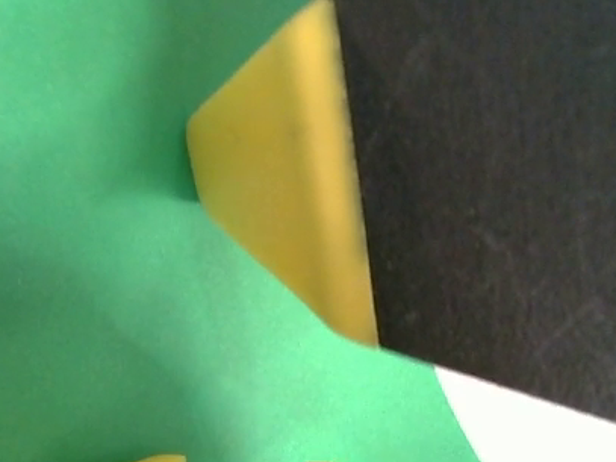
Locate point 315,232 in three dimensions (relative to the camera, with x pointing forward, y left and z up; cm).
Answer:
(5.7, -0.1, 0.0)

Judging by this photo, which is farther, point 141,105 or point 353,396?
point 353,396

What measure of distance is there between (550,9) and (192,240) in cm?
6.0

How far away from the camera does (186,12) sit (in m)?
0.087

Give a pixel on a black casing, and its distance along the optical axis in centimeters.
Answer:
(536, 161), 4.4 centimeters

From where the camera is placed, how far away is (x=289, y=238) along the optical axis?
6.2 centimetres

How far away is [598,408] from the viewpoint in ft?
0.156

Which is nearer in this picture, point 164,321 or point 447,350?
point 447,350

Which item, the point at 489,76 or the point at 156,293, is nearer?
the point at 489,76

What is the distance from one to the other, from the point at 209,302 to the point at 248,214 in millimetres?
25

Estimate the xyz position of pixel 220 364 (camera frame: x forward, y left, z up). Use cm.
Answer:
(9.4, 1.4, -2.1)

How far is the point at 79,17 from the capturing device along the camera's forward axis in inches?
2.97

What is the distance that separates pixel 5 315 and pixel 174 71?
4.1 cm

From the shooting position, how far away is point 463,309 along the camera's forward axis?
0.050 metres

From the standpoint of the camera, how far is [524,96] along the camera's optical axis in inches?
1.72

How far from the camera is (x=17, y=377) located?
71 mm

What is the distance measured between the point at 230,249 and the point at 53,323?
0.100 feet

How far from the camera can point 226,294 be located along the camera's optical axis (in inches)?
3.70
